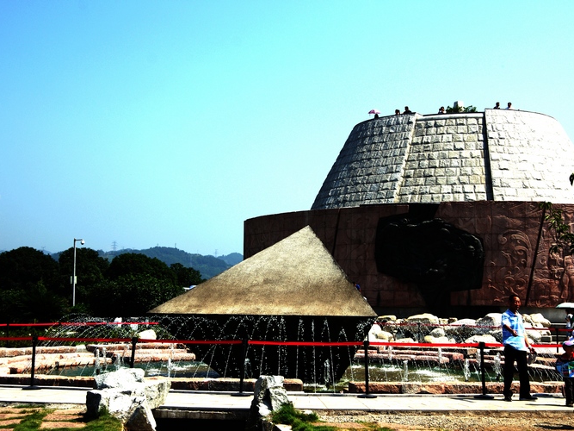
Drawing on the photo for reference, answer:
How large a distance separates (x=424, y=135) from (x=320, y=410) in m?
26.4

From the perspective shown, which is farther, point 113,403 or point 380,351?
point 380,351

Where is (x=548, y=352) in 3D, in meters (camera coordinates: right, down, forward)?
(6.28, 3.30, 16.78)

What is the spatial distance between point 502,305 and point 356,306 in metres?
15.8

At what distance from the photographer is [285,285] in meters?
11.3

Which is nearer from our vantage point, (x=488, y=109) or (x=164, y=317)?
(x=164, y=317)

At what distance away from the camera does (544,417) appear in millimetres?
8383

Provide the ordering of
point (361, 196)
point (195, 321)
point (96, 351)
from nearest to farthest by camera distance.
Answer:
point (195, 321) < point (96, 351) < point (361, 196)

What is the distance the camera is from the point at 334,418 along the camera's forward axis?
796 cm

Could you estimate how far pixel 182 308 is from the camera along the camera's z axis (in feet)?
36.2

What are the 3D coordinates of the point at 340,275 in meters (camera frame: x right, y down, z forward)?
(0.87, 0.98, 11.32)

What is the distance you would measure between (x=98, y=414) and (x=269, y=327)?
4.17 metres

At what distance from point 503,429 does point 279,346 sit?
175 inches

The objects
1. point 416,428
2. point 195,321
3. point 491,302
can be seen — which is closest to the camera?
point 416,428

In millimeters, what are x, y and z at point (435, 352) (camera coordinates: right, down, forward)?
(3382, 3120, 15828)

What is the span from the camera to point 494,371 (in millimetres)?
14770

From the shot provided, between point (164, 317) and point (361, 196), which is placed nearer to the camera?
point (164, 317)

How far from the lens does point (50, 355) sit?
14622 millimetres

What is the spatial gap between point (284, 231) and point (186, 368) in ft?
49.8

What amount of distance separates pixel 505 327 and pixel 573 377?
1.14m

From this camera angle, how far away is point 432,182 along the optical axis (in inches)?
1236

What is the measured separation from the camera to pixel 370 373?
14.0m

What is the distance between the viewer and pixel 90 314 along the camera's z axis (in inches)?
1290
